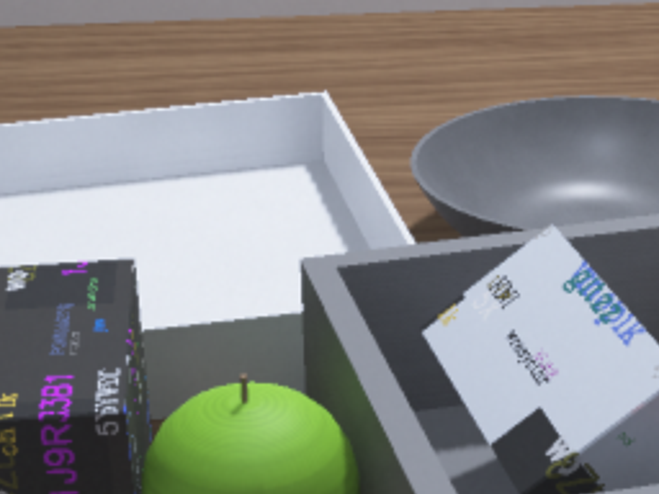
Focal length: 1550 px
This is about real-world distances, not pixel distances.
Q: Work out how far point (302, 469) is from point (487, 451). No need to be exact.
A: 13cm
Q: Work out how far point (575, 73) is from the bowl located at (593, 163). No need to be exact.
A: 21cm
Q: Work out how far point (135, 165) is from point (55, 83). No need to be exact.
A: 20cm
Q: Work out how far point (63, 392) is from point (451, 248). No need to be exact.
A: 18cm
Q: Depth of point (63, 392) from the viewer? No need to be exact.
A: 52cm
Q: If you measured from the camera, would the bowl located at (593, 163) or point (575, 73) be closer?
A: the bowl located at (593, 163)
